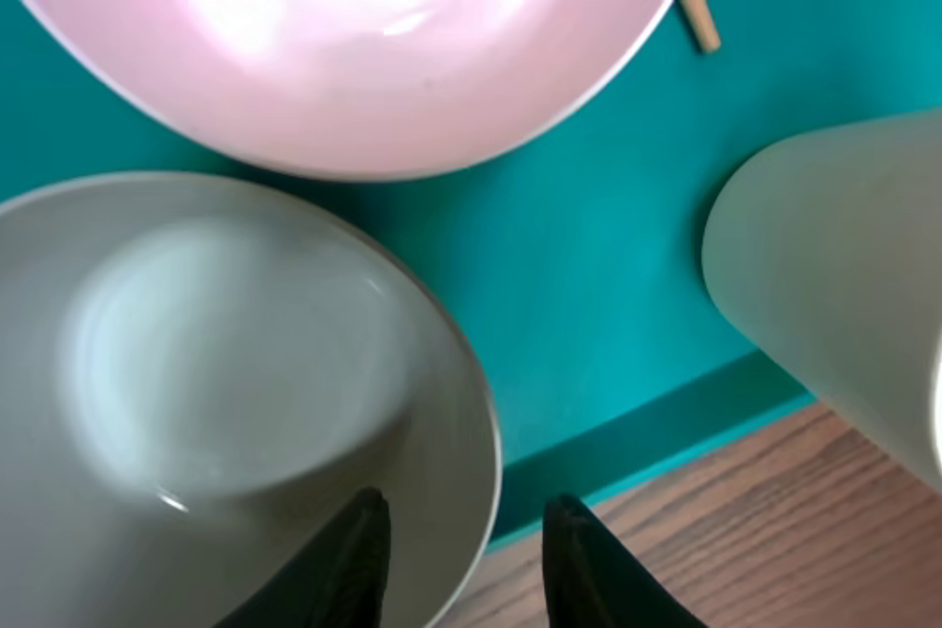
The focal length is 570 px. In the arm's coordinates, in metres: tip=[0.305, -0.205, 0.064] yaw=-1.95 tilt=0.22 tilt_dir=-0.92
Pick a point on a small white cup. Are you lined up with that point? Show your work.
Small white cup: at (864, 236)
Going straight down, the gripper lands at: (446, 414)
Gap right in the picture ≈ 0.068 m
Gap up in the picture ≈ 0.045 m
Picture right, in the arm's axes = (cos(yaw), sin(yaw)) = (cos(-1.95), sin(-1.95)) = (-0.370, -0.929)
Picture up, in the arm's axes = (-sin(yaw), cos(yaw)) = (0.929, -0.370)
Move = gap right · picture right + gap up · picture up = 0.068 · (-0.370, -0.929) + 0.045 · (0.929, -0.370) = (0.017, -0.080) m
New position = tip + move = (0.305, -0.205) + (0.017, -0.080) = (0.322, -0.285) m
Distance to move = √(0.017² + (-0.080)²) = 0.082 m
Lined up (within 0.02 m)? 0.082 ≥ 0.02, so no
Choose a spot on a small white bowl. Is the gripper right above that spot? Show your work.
Small white bowl: at (191, 365)
Going straight down, the gripper lands at: (446, 414)
Gap right in the picture ≈ -0.064 m
Gap up in the picture ≈ 0.007 m
Picture right, in the arm's axes = (cos(yaw), sin(yaw)) = (cos(-1.95), sin(-1.95)) = (-0.370, -0.929)
Picture up, in the arm's axes = (-sin(yaw), cos(yaw)) = (0.929, -0.370)
Move = gap right · picture right + gap up · picture up = -0.064 · (-0.370, -0.929) + 0.007 · (0.929, -0.370) = (0.030, 0.057) m
New position = tip + move = (0.305, -0.205) + (0.030, 0.057) = (0.335, -0.148) m
Distance to move = √(0.030² + 0.057²) = 0.064 m
Lined up (within 0.02 m)? 0.064 ≥ 0.02, so no
